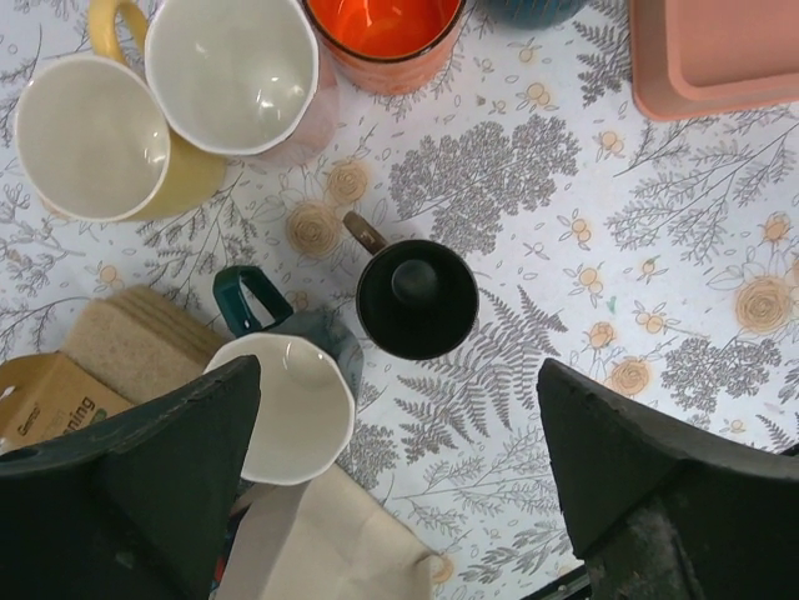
Input: Would panning the wrist camera slightly left bring the pink tray located at (708, 56) nearer the image centre?
Options: yes | no
Output: no
Input: If the image were flipped top to bottom before planning, on which side, left or right, would the pink tray located at (708, 56) appear?
Options: right | left
Output: right
